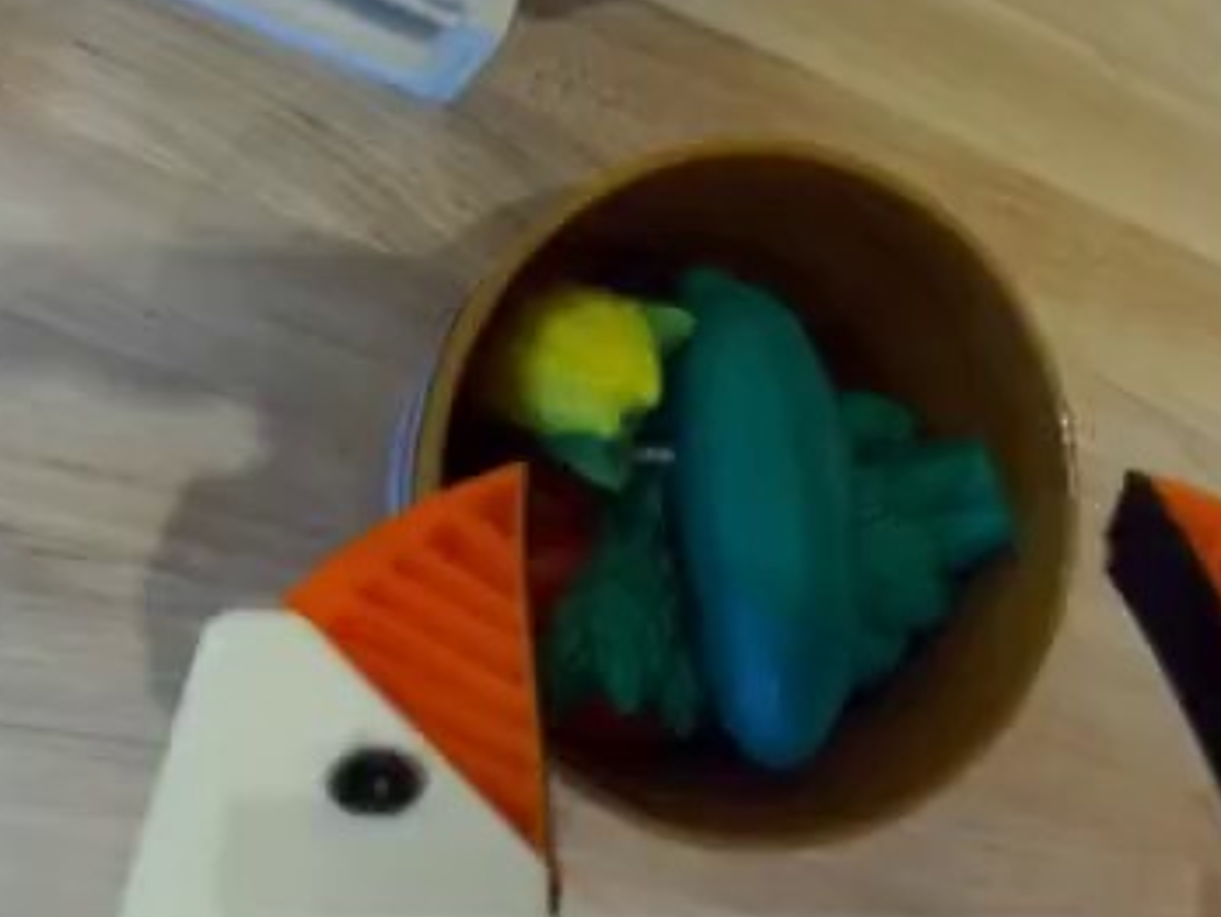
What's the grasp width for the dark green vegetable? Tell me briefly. 3.1 centimeters wide.
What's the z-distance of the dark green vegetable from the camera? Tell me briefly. Maybe 22.9 centimeters.
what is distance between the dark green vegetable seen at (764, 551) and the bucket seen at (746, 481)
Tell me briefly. Straight line: 1.3 centimeters.
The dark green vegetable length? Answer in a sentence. It's 9.3 centimeters long.
